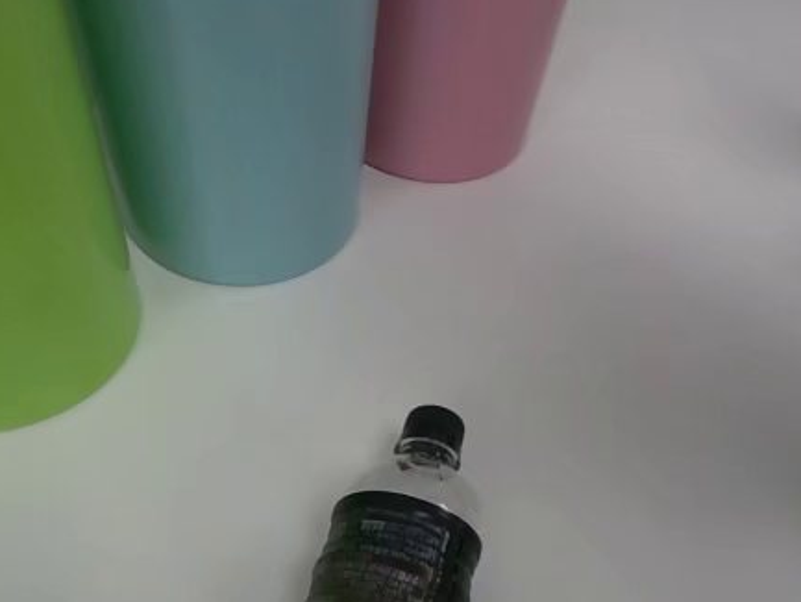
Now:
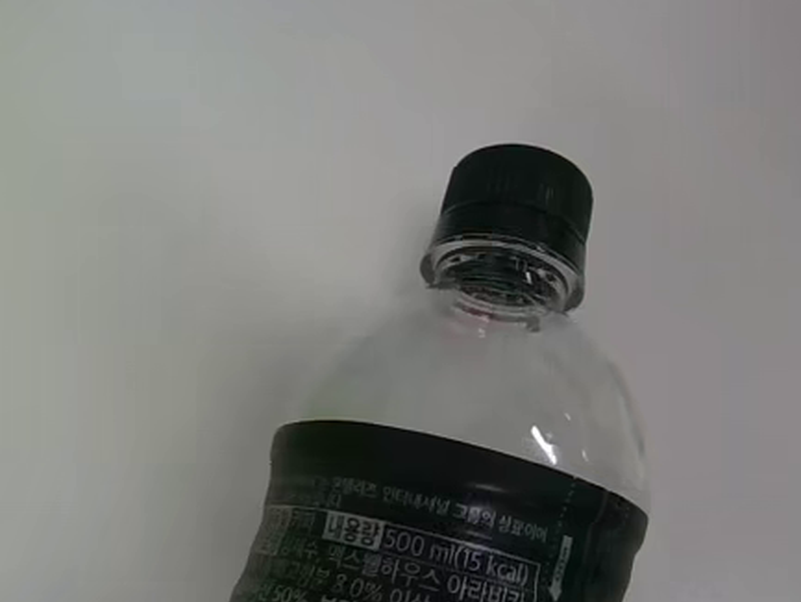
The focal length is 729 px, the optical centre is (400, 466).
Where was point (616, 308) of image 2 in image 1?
[477, 479]
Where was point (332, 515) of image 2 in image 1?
[364, 521]
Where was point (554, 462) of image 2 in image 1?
[444, 508]
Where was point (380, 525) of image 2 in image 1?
[382, 522]
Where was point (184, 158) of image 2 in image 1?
[275, 397]
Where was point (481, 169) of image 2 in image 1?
[420, 413]
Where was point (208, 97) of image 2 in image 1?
[288, 371]
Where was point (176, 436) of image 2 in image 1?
[267, 520]
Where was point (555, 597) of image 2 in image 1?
[443, 551]
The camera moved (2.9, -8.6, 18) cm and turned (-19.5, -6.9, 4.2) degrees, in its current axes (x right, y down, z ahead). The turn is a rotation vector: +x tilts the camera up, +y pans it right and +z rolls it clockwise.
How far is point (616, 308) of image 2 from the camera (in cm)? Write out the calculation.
Same point in image 1: (477, 479)
Lens distortion: small
With the camera's turn undone = (477, 479) rotated by (19.5, 6.9, -4.2) degrees = (566, 210)
Shift in y = 210 − 308 = -98 px
Pixels from centre = 210 − 466 = -256 px
Depth = (focal length × move down − pixels from centre × move ahead) / shift = (729 × (-8.6) − (-256) × 18) / (-98) = (-6269.4 − (-4608)) / (-98) = -1661.4 / (-98) = 17.0 cm
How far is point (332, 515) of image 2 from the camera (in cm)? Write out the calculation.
Same point in image 1: (364, 521)
Lens distortion: small
With the camera's turn undone = (364, 521) rotated by (19.5, 6.9, -4.2) degrees = (448, 267)
Shift in y = 267 − 515 = -248 px
Pixels from centre = 267 − 466 = -199 px
Depth = (focal length × move down − pixels from centre × move ahead) / shift = (729 × (-8.6) − (-199) × 18) / (-248) = (-6269.4 − (-3582)) / (-248) = -2687.4 / (-248) = 10.8 cm
